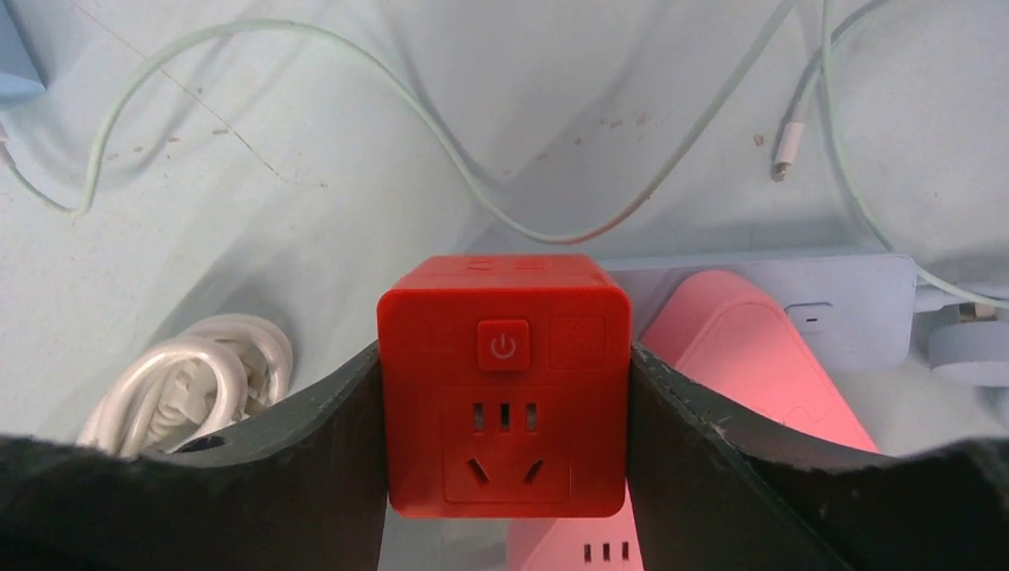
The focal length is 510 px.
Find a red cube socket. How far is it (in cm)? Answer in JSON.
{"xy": [506, 326], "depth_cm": 10.7}
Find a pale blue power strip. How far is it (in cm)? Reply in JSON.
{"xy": [26, 83], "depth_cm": 19.4}
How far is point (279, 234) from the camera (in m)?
0.208
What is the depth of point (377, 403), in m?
0.115
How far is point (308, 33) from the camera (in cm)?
19.8
